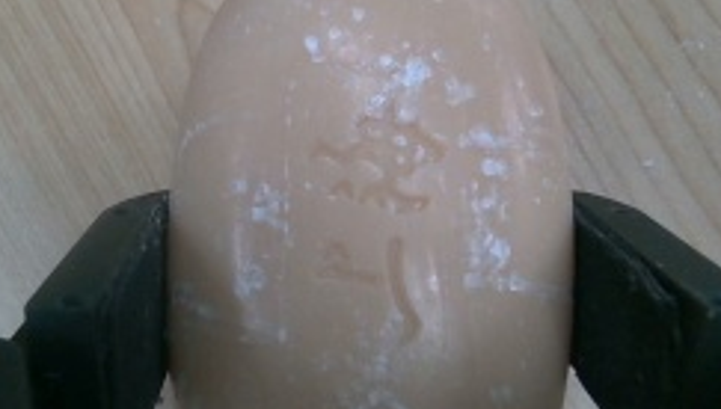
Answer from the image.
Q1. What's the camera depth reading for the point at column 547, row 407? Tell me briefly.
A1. The point at column 547, row 407 sits about 76 mm away.

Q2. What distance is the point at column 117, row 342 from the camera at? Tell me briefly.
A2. The camera is 66 mm from the point at column 117, row 342.

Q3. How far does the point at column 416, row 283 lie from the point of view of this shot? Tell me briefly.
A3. About 68 mm from the camera.

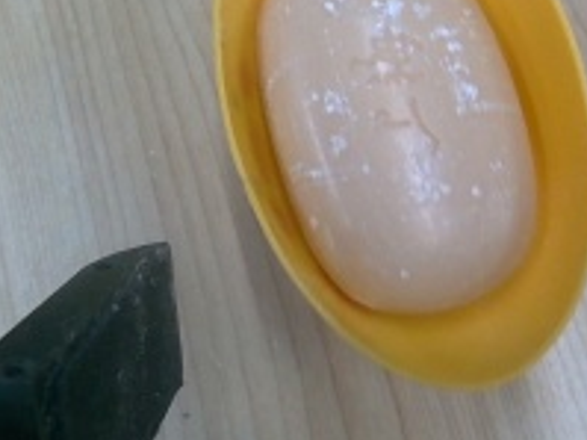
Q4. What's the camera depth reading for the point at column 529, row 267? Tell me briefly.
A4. The point at column 529, row 267 sits about 136 mm away.

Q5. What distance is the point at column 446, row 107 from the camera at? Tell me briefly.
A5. The camera is 135 mm from the point at column 446, row 107.

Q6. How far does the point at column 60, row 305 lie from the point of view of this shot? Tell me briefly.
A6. About 80 mm from the camera.

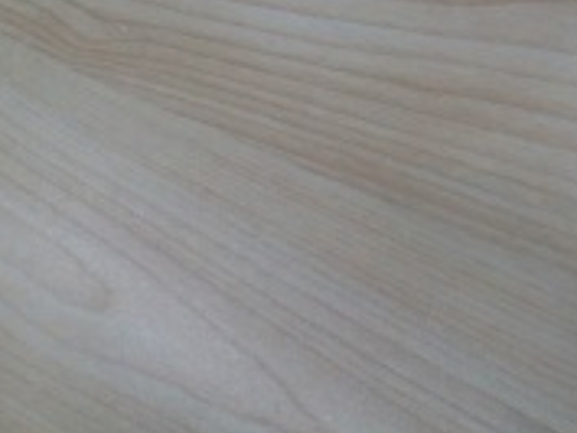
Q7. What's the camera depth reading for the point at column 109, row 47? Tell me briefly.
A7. The point at column 109, row 47 sits about 183 mm away.

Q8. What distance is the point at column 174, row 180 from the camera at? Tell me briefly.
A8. The camera is 153 mm from the point at column 174, row 180.

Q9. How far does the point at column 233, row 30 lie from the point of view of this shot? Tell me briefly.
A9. About 182 mm from the camera.

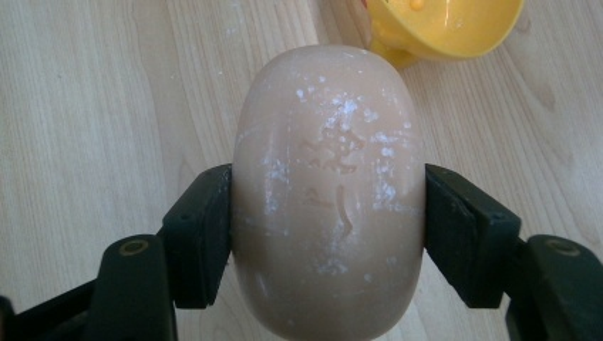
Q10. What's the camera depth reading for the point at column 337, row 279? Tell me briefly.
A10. The point at column 337, row 279 sits about 67 mm away.

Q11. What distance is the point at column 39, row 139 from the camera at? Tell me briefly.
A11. The camera is 185 mm from the point at column 39, row 139.

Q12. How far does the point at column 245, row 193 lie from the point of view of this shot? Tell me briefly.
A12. About 75 mm from the camera.

